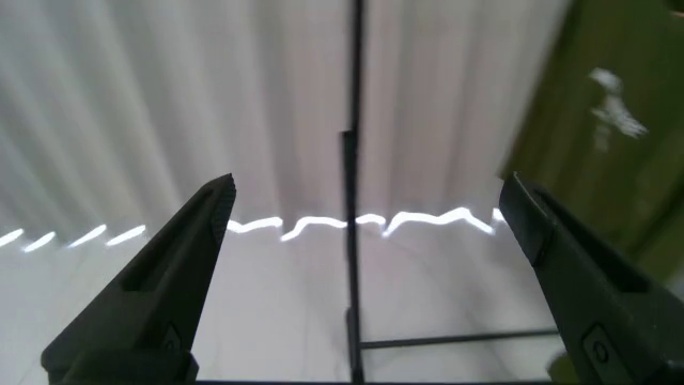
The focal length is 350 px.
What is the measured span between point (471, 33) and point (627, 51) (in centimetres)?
62.5

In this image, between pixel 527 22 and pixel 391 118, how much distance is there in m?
0.492

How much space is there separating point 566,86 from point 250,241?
1184mm

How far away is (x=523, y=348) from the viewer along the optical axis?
1.031 meters

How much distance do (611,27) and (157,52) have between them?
112.6cm

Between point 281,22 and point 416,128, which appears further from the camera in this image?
point 416,128

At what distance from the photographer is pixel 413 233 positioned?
143.2 cm

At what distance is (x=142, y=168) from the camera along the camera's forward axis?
1.282 meters

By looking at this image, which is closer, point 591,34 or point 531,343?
point 591,34

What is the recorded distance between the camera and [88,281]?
1.265m

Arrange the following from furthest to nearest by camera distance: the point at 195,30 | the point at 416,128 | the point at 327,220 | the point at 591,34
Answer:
the point at 327,220 > the point at 416,128 > the point at 195,30 > the point at 591,34

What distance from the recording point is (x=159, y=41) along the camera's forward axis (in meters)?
1.039

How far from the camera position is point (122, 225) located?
142.8 centimetres

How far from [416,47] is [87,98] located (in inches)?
42.00

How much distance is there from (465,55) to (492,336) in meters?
0.878

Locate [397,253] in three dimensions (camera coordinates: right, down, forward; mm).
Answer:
(223, 231, 1349)

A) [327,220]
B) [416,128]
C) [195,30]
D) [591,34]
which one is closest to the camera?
[591,34]

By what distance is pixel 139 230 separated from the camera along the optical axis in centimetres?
144.1

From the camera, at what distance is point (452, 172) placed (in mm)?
1362

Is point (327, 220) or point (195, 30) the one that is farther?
point (327, 220)

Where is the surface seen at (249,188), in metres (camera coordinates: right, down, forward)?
(-0.360, -0.023, 1.388)

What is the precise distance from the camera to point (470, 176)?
1.384 m

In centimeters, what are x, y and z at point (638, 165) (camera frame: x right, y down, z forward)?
(40.8, -4.0, 46.7)
